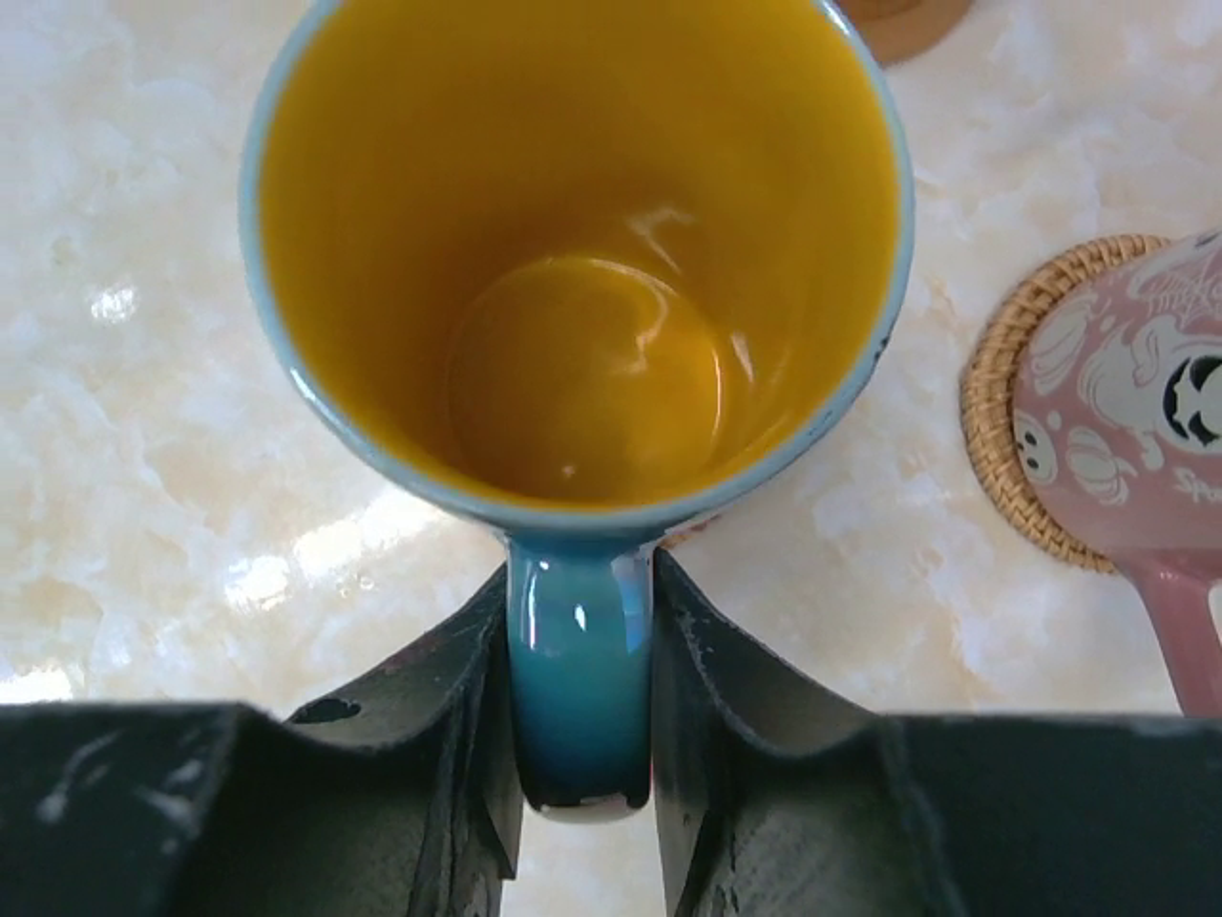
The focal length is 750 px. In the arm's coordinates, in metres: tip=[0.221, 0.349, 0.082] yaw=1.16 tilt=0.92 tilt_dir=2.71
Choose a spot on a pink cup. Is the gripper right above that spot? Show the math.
Pink cup: at (1117, 386)
Spot straight below the gripper: (592, 566)
Offset right in the image ≈ 0.116 m
Offset up in the image ≈ 0.040 m
Image right, in the arm's axes = (cos(yaw), sin(yaw)) = (cos(1.16), sin(1.16)) = (0.399, 0.917)
Image up, in the arm's axes = (-sin(yaw), cos(yaw)) = (-0.917, 0.399)
Move = offset right × image right + offset up × image up = 0.116 × (0.399, 0.917) + 0.040 × (-0.917, 0.399) = (0.010, 0.122) m
Target = tip + move = (0.221, 0.349) + (0.010, 0.122) = (0.231, 0.471) m
Length of the move = √(0.010² + 0.122²) = 0.122 m
Lined up (within 0.02 m)? 0.122 ≥ 0.02, so no
